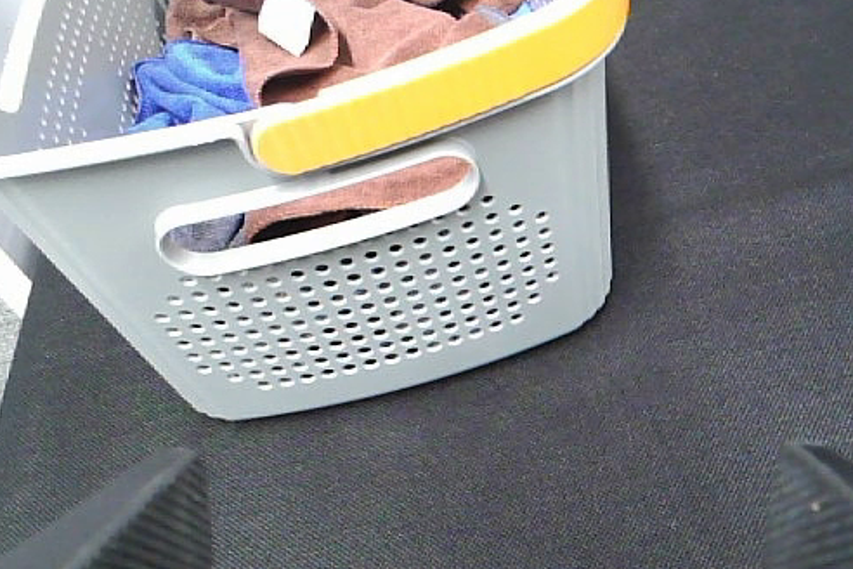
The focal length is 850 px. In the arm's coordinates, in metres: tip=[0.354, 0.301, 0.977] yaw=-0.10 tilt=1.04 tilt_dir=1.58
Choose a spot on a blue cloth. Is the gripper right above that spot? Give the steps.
Blue cloth: pixel (186, 84)
Where the gripper would land: below the image
Error right in the image ≈ -0.199 m
Error up in the image ≈ 0.343 m
Image right, in the arm's axes = (cos(yaw), sin(yaw)) = (cos(-0.10), sin(-0.10)) = (0.995, -0.100)
Image up, in the arm's axes = (-sin(yaw), cos(yaw)) = (0.100, 0.995)
Move = error right · image right + error up · image up = -0.199 · (0.995, -0.100) + 0.343 · (0.100, 0.995) = (-0.164, 0.361) m
Goal = tip + move = (0.354, 0.301) + (-0.164, 0.361) = (0.190, 0.662) m
Distance to move = √((-0.164)² + 0.361²) = 0.397 m
Lined up (within 0.02 m)? 0.397 ≥ 0.02, so no
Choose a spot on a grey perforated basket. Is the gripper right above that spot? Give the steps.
Grey perforated basket: pixel (387, 288)
Where the gripper would land: below the image
Error right in the image ≈ -0.069 m
Error up in the image ≈ 0.175 m
Image right, in the arm's axes = (cos(yaw), sin(yaw)) = (cos(-0.10), sin(-0.10)) = (0.995, -0.100)
Image up, in the arm's axes = (-sin(yaw), cos(yaw)) = (0.100, 0.995)
Move = error right · image right + error up · image up = -0.069 · (0.995, -0.100) + 0.175 · (0.100, 0.995) = (-0.051, 0.181) m
Goal = tip + move = (0.354, 0.301) + (-0.051, 0.181) = (0.303, 0.482) m
Distance to move = √((-0.051)² + 0.181²) = 0.188 m
Lined up (within 0.02 m)? 0.188 ≥ 0.02, so no
